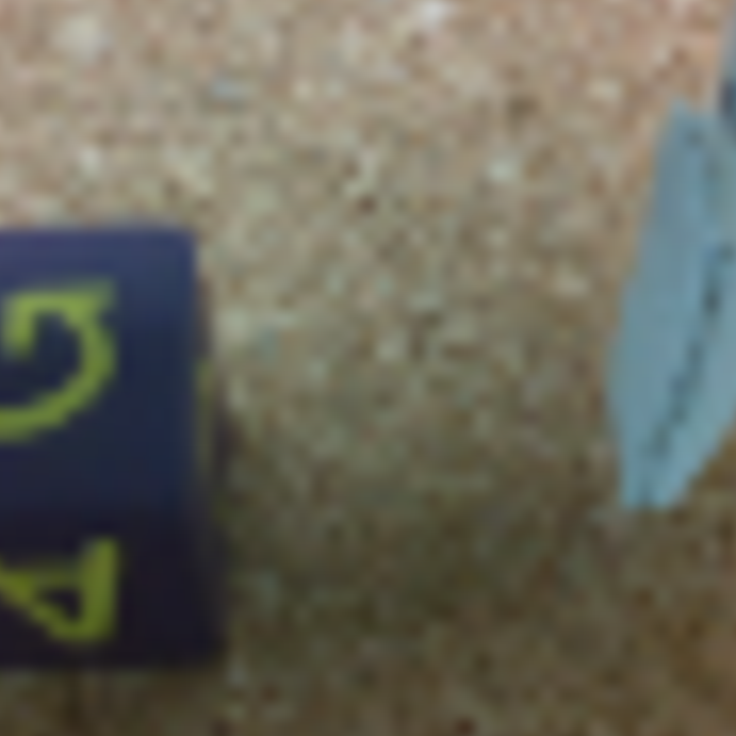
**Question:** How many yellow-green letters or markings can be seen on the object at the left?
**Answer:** Two yellow-green markings can be seen on it.

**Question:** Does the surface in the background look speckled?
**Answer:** Yes, the background surface has a speckled look.

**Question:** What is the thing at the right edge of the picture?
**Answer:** A pale blue, angular piece with a dark line

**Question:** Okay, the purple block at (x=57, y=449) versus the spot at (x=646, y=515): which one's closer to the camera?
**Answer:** purple block at (x=57, y=449)

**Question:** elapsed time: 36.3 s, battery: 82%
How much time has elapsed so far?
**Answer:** The elapsed time is 36.3 s.

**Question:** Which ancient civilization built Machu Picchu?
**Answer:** Machu Picchu was built by the Inca civilization.

